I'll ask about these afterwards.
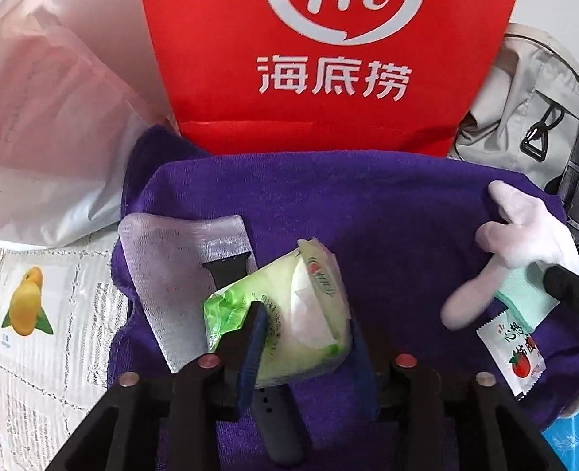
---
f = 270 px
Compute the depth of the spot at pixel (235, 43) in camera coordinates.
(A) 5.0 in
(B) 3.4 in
(A) 5.0 in
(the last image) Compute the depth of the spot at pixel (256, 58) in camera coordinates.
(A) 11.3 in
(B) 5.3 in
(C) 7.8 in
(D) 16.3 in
(B) 5.3 in
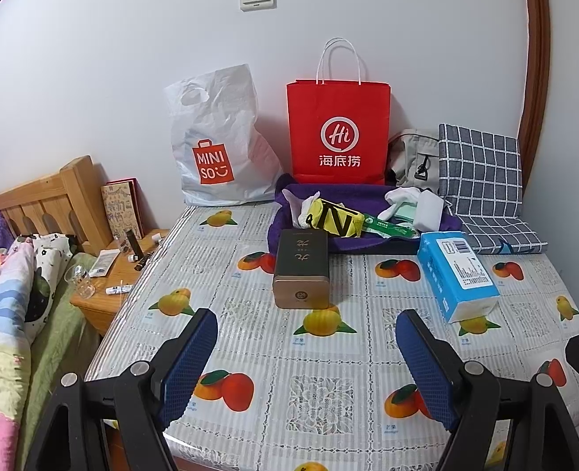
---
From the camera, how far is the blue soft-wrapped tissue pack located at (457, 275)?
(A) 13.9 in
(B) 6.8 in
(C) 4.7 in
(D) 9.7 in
(A) 13.9 in
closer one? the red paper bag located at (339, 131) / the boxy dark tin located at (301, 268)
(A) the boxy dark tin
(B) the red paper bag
(A) the boxy dark tin
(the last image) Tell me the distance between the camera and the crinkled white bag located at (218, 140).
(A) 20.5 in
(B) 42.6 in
(A) 20.5 in
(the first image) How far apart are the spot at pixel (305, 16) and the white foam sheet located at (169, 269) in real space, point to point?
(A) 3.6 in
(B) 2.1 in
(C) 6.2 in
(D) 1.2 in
(C) 6.2 in
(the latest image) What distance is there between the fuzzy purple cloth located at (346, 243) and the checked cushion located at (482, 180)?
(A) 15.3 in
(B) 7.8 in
(A) 15.3 in
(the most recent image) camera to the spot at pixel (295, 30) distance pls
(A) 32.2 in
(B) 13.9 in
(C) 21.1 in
(C) 21.1 in
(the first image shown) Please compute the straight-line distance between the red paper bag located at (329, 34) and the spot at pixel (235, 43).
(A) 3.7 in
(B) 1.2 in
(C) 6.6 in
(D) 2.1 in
(D) 2.1 in
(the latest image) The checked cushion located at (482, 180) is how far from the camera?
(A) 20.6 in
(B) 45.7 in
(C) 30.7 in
(A) 20.6 in
